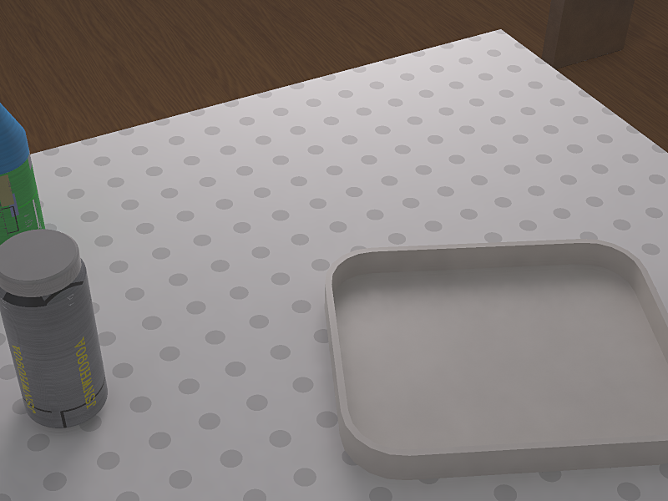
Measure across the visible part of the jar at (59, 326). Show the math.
Actual size ≈ 6.0 cm
Endpoints: (7, 336), (94, 320)
Size in the image = sqrt((94 - 7)^2 + (336 - 320)^2) = 88 px
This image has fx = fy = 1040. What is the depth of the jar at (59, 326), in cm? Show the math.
Depth = focal length * actual size / size in the image = 1040 * 6.0 / 88 = 70.9 cm
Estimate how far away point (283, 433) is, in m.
0.78
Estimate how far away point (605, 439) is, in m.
0.75
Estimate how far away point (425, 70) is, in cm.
118.9
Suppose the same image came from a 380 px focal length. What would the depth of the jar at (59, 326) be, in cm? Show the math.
Depth = focal length * actual size / size in the image = 380 * 6.0 / 88 = 25.9 cm
